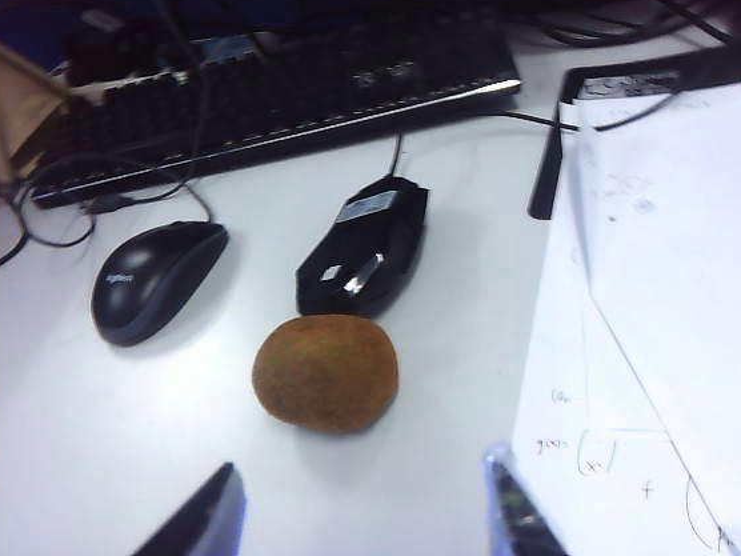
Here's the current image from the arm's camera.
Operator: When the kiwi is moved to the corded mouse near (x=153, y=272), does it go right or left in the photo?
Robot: left
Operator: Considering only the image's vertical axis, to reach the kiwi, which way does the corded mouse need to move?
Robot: down
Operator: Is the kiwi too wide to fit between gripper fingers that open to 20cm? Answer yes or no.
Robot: No
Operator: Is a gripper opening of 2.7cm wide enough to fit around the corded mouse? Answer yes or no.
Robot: No
